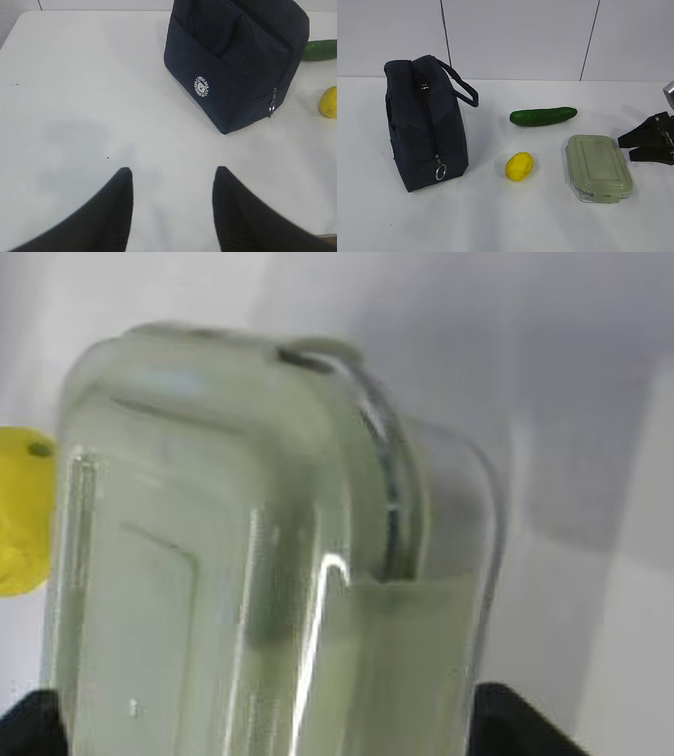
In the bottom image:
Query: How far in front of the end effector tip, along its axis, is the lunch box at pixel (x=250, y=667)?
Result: Approximately 3.2cm.
